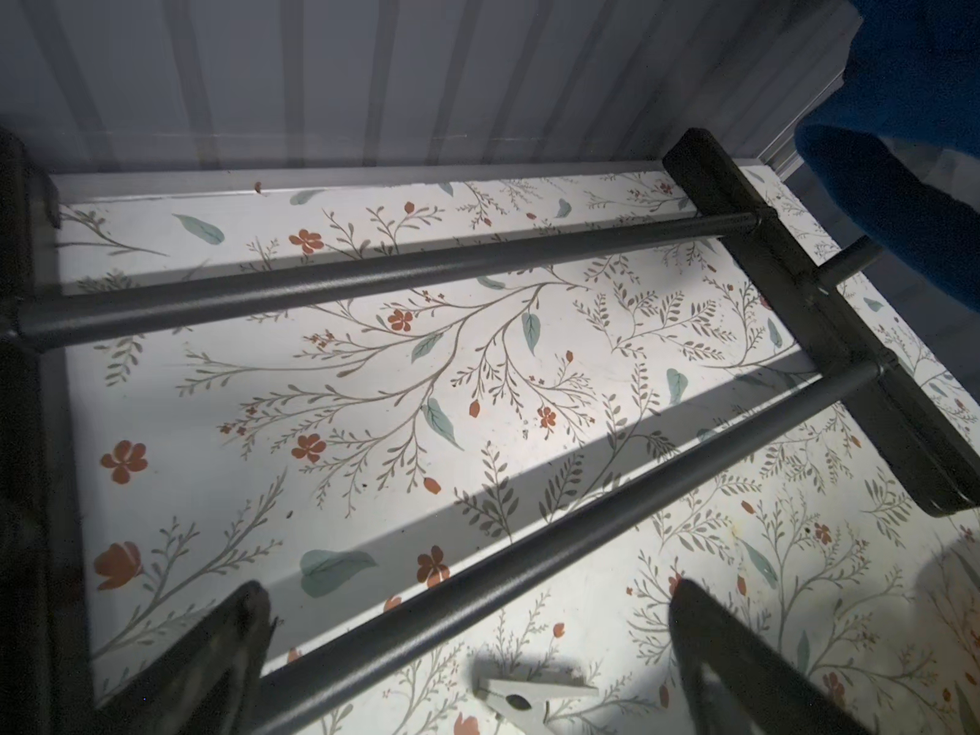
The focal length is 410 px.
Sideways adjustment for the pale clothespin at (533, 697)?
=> right by 3.0 cm
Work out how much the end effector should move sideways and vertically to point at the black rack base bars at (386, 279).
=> left by 4.3 cm, up by 2.6 cm
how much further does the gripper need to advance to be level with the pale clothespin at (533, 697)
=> 3.6 cm
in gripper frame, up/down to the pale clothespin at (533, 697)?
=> down by 11.0 cm
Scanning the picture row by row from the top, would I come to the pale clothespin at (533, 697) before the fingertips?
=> no
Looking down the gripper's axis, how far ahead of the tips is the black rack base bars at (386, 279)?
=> 16.0 cm
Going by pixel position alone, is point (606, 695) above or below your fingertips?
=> below
